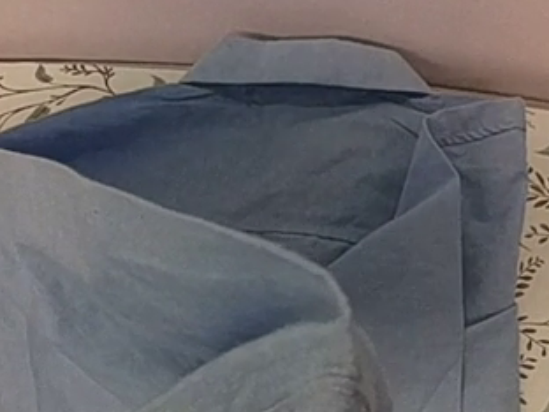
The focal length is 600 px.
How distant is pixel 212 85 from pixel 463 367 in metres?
0.238

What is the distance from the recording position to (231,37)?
16.03 inches

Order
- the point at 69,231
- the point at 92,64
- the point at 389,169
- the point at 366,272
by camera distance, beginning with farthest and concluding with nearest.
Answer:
the point at 92,64 > the point at 389,169 > the point at 366,272 > the point at 69,231

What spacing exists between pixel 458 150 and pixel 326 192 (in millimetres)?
87

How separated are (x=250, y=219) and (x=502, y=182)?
0.497 feet

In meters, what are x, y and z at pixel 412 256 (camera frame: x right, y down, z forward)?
(0.075, 0.027, 0.319)

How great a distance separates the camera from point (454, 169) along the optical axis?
34.2cm

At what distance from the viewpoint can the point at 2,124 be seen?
1.383 ft

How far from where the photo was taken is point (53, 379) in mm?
264

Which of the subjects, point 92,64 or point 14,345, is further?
point 92,64

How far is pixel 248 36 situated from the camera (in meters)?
0.408

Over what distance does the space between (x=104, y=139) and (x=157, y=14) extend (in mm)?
98

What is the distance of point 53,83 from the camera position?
1.430 feet

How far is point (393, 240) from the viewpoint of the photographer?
1.061 feet

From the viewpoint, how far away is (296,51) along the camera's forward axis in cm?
37.9

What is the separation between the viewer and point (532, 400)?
279mm

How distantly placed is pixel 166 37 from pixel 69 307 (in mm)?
235

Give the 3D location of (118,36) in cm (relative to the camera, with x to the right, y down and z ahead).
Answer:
(-11.9, -12.9, 43.6)

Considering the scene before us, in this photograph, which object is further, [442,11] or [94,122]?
[94,122]

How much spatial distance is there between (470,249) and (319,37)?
17.7cm

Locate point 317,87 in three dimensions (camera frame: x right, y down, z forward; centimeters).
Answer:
(2.7, -7.6, 37.8)

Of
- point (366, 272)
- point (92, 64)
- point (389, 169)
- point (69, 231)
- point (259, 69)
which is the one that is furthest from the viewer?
point (92, 64)

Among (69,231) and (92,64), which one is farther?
(92,64)
